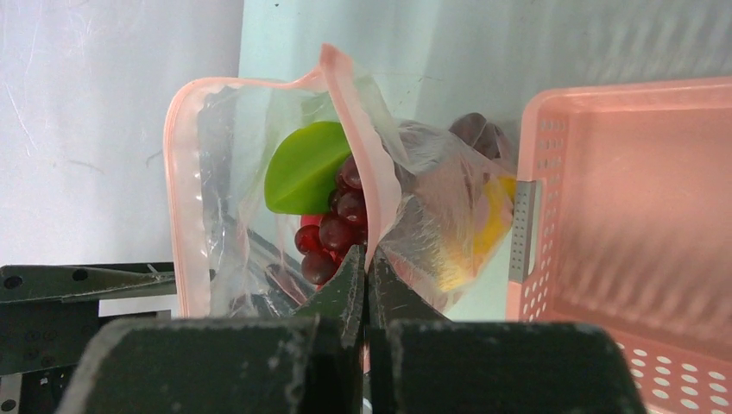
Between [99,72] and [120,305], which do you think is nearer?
[120,305]

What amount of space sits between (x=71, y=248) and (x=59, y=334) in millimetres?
463

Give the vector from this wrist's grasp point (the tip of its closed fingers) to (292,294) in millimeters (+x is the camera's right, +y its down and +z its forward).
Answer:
(-39, 27, 41)

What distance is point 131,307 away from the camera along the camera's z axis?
25.0cm

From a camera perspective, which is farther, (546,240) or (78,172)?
(78,172)

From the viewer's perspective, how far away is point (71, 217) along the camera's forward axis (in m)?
0.570

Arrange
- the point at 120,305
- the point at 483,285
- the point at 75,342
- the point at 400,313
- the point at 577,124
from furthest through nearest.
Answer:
the point at 483,285 > the point at 577,124 > the point at 120,305 > the point at 75,342 > the point at 400,313

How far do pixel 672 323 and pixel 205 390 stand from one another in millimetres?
373

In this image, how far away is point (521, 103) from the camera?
34.6 cm

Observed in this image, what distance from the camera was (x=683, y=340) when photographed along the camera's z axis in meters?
0.289

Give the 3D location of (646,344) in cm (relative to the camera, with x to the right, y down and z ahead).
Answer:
(22.8, 11.2, 30.3)

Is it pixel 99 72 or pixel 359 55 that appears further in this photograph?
pixel 99 72

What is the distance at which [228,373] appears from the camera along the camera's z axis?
0.103 feet

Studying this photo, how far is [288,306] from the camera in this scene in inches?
7.51

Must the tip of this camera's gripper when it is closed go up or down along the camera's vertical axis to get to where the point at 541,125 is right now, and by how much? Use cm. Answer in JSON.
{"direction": "up", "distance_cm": 8.1}

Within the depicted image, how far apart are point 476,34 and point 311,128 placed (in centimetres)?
26.6

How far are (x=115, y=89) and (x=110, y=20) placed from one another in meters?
0.095

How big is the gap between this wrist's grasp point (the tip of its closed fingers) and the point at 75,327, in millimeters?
204

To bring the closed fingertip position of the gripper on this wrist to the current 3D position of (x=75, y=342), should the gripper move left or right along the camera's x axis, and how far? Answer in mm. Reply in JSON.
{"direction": "left", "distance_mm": 180}

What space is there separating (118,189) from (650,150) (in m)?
0.707

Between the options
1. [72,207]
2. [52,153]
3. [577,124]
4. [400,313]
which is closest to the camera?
[400,313]

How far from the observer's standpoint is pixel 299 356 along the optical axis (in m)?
0.032

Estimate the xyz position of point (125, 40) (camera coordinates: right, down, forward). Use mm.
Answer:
(-358, -248, 540)

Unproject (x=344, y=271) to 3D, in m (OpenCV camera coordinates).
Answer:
(-0.007, 0.018, 0.109)

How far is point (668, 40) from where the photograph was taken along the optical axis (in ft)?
0.900

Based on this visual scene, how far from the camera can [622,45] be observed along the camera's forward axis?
0.957ft
